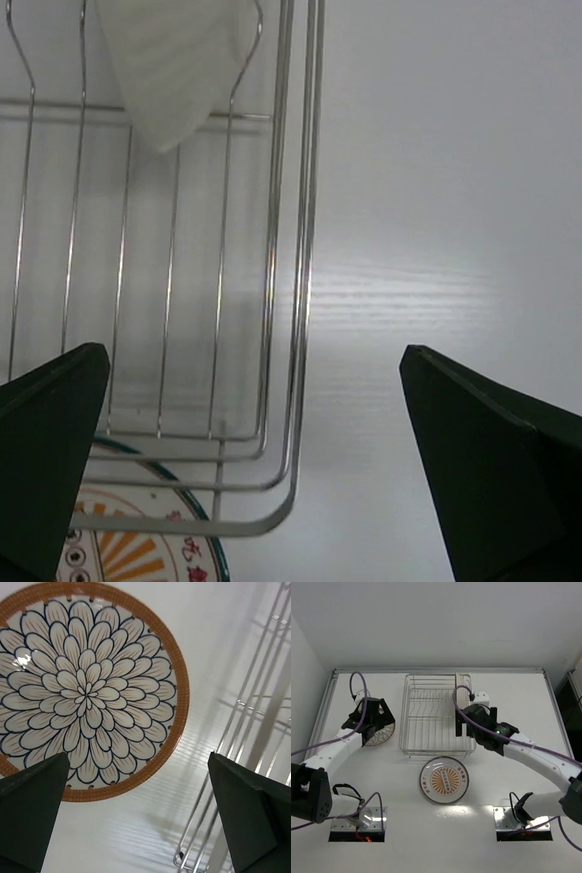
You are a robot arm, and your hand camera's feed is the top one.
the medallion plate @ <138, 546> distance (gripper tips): 22.0 centimetres
